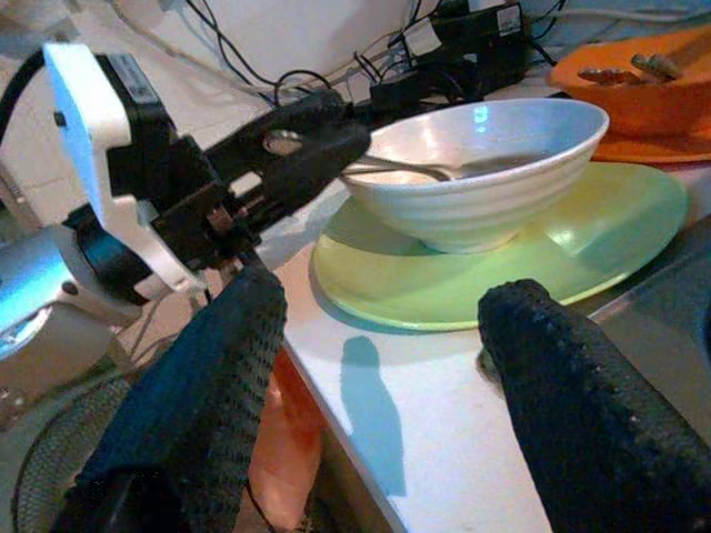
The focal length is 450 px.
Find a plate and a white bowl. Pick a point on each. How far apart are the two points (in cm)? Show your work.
Plate: pixel (618, 217), depth: about 25.5 cm
White bowl: pixel (534, 144), depth: about 28.4 cm
Gap across the image: about 6.1 cm
Depth gap = 28.4 - 25.5 = 2.9 cm
Distance = sqrt(gap across the image^2 + depth gap^2) = sqrt(6.1^2 + 2.9^2) = 6.8 cm
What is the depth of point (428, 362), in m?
0.21
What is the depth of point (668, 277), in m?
0.21
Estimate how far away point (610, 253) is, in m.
0.23
